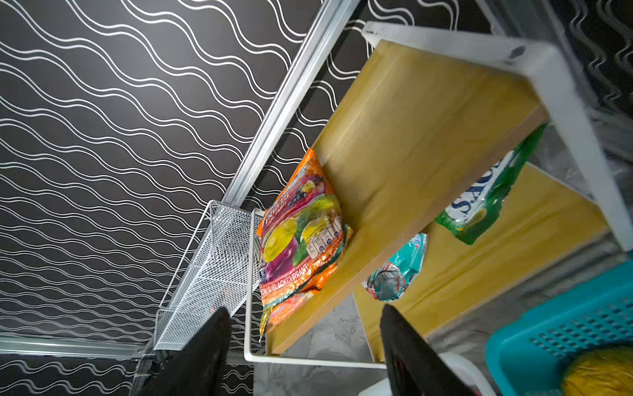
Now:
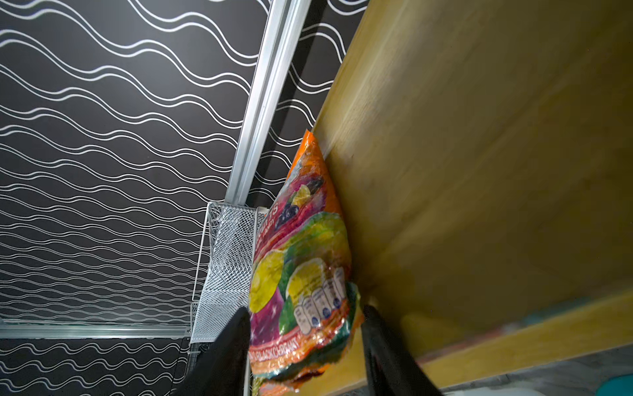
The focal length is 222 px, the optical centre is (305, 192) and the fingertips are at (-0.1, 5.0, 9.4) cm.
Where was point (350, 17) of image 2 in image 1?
[342, 81]
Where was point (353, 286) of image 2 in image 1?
[346, 225]
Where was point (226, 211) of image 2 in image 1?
[223, 210]
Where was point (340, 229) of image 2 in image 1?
[336, 202]
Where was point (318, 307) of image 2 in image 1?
[324, 239]
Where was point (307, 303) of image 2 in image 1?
[316, 239]
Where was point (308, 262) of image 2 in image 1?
[316, 219]
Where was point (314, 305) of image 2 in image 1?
[321, 239]
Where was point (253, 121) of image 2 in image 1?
[264, 139]
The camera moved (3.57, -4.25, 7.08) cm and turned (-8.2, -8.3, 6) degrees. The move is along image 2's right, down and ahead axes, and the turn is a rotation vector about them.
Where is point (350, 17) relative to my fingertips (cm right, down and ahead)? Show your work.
Same point in image 1: (342, 81)
Lens distortion: small
Without the rotation = (342, 81) rotated by (8.2, 8.3, -6) degrees = (366, 28)
Disparity in x = 366 - 350 = 16 px
Pixels from centre = 366 - 305 = 61 px
Depth = (focal length * move right - pixels from centre * move ahead) / disparity = (222 * 3.57 - 61 * 7.08) / 16 = (792.54 - 431.88) / 16 = 360.66 / 16 = 22.5 cm
Right of the camera ≈ 4.6 cm
Down from the camera ≈ -16.6 cm
From the fingertips = (right, down, depth) - fingertips = (4.6, -16.6, 22.5) - (-0.1, 5.0, 9.4) = (4.7, -21.6, 13.1) cm
Would the fingertips close on that exact spot? no
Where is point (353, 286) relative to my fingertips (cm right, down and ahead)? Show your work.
Same point in image 1: (346, 225)
Lens distortion: small
Without the rotation = (346, 225) rotated by (8.2, 8.3, -6) degrees = (382, 187)
Disparity in y = 187 - 286 = -99 px
Pixels from centre = 187 - 192 = -5 px
Depth = (focal length * move down - pixels from centre * move ahead) / disparity = (222 * (-4.25) - (-5) * 7.08) / (-99) = (-943.5 - (-35.4)) / (-99) = -908.1 / (-99) = 9.2 cm
Right of the camera ≈ 2.0 cm
Down from the camera ≈ 3.7 cm
From the fingertips = (right, down, depth) - fingertips = (2.0, 3.7, 9.2) - (-0.1, 5.0, 9.4) = (2.1, -1.3, -0.2) cm
Would the fingertips close on that exact spot? maybe
